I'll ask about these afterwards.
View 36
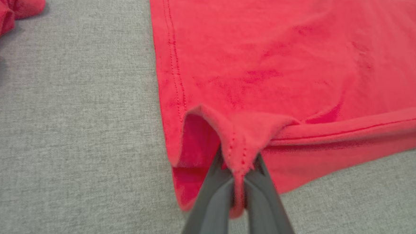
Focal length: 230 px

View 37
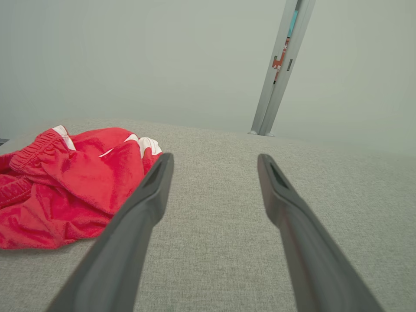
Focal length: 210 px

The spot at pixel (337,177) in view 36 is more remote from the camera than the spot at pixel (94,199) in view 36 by 2.5 cm.
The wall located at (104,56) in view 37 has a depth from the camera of 62.8 cm.
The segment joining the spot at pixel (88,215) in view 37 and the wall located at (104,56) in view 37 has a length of 59.2 cm.
